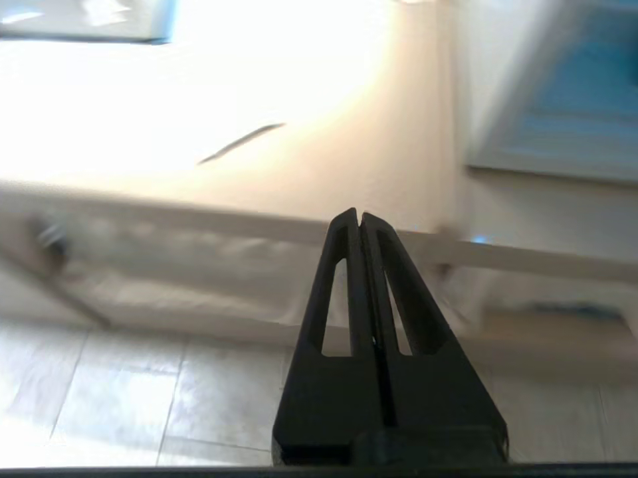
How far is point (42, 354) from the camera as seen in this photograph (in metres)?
1.374

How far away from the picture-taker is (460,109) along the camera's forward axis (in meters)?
0.634

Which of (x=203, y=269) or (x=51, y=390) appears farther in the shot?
(x=51, y=390)

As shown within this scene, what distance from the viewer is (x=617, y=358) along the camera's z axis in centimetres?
103.0

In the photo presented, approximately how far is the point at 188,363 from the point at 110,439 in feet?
1.007

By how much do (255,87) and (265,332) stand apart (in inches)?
30.18

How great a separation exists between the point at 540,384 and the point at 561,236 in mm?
987

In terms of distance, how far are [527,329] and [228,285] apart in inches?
28.32

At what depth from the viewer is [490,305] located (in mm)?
1014

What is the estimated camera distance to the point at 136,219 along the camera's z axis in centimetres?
62.7

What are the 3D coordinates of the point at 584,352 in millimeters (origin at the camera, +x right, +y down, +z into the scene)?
(635, 271, 1023)

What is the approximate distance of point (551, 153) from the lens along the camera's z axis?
0.571 m

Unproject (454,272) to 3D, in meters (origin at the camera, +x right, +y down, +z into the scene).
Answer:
(0.316, 0.079, 1.013)

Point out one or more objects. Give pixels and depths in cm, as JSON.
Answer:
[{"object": "blurred fridge", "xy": [593, 100], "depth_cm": 60.8}]

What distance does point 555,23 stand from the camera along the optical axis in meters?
0.402

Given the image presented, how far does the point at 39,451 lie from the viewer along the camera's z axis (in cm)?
127.2

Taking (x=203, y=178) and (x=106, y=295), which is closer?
(x=203, y=178)

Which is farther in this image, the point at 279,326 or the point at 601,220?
the point at 279,326
